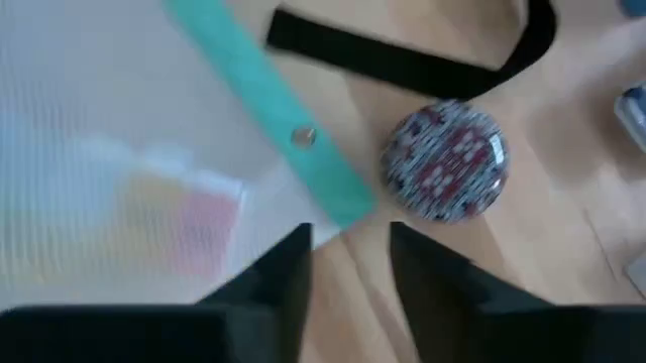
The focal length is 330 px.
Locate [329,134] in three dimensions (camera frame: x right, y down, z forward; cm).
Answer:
(0.4, -2.9, 19.4)

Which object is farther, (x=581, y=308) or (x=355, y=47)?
(x=355, y=47)

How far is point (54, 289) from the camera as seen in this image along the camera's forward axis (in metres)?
0.189

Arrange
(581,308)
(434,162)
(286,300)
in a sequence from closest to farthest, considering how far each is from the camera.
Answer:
1. (581,308)
2. (286,300)
3. (434,162)

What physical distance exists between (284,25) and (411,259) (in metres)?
0.161

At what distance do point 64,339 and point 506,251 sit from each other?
21.9 cm

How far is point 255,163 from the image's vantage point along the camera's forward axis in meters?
0.193

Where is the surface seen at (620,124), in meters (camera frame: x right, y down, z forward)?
(0.185, -0.036, 0.202)

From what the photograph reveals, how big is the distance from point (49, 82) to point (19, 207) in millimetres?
75

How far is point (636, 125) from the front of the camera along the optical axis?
6.84 inches

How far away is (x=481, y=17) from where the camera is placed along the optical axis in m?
0.196

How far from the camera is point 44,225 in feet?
0.620

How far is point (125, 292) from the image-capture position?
191 millimetres

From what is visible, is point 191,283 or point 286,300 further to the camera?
point 191,283

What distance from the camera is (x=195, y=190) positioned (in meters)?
0.192

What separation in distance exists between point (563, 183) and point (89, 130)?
0.288m

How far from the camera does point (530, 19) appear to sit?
0.631 feet

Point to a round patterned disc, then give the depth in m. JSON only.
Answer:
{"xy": [447, 159], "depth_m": 0.166}
